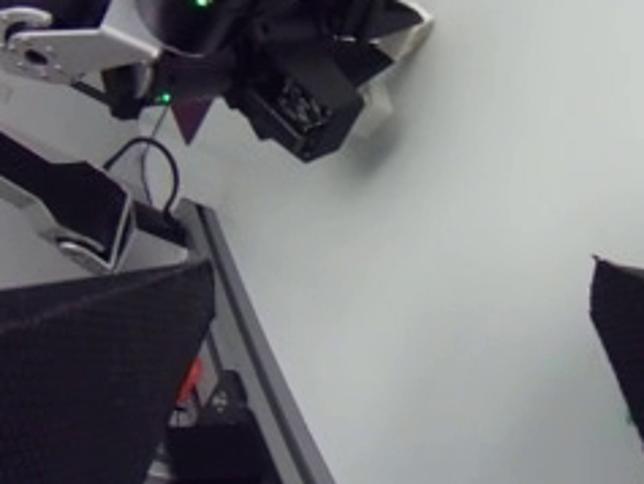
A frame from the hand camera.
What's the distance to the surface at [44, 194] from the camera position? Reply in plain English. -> In camera coordinates, the surface at [44, 194] has a depth of 49.5 cm.
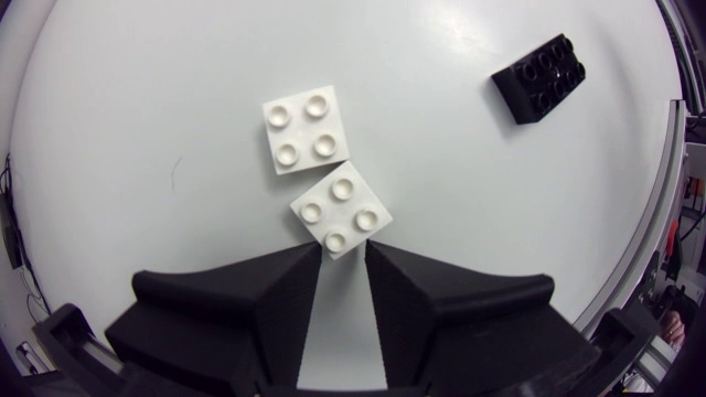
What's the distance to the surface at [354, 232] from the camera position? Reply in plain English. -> In camera coordinates, the surface at [354, 232] has a depth of 10.6 cm.
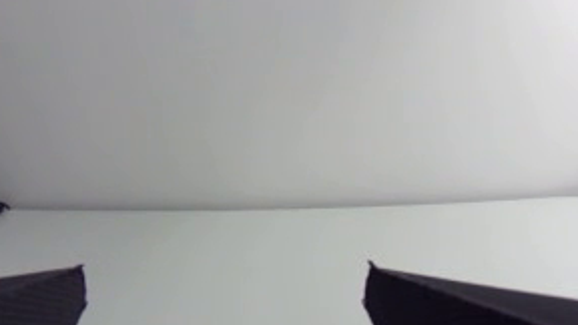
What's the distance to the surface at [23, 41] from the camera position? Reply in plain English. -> In camera coordinates, the surface at [23, 41] has a depth of 68.1 cm.
